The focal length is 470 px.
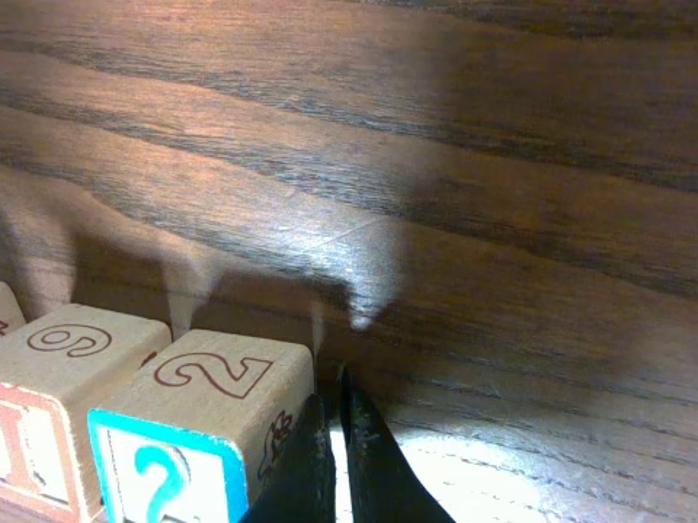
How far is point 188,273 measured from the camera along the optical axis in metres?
0.098

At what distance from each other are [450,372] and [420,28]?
59 mm

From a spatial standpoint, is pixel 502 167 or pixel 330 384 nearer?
pixel 502 167

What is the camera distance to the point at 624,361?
79 mm

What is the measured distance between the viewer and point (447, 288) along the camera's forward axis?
84mm

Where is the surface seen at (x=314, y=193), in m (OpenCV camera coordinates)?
(-0.006, -0.012, 0.085)

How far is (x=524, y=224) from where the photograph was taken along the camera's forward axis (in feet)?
0.252

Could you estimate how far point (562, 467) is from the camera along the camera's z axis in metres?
0.088

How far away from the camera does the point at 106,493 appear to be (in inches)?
3.17

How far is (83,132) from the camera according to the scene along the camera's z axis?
0.311ft

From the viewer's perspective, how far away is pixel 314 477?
63mm

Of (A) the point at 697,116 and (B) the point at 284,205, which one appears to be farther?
(B) the point at 284,205

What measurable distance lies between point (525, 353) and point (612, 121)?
4.0cm

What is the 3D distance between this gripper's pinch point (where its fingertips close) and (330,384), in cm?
0.9

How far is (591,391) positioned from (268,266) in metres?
0.062

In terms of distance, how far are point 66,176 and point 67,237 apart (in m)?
0.014

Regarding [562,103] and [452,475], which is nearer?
[562,103]

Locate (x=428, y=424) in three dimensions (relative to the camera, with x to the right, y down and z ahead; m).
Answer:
(0.015, 0.032, 0.093)

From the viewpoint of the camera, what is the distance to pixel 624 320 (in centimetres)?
7.7

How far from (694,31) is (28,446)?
124mm

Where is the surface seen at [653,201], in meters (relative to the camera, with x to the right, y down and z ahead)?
(0.045, -0.009, 0.071)

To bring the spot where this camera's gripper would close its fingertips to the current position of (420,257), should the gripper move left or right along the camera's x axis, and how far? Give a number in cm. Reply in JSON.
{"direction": "right", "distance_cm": 1.7}

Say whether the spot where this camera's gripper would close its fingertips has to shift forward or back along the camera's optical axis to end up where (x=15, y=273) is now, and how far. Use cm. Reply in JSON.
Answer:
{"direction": "forward", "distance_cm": 1.9}

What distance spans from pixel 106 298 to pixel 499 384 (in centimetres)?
8.7

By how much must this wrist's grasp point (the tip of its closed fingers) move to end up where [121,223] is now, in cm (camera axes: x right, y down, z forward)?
(-4.4, -4.3, 0.4)
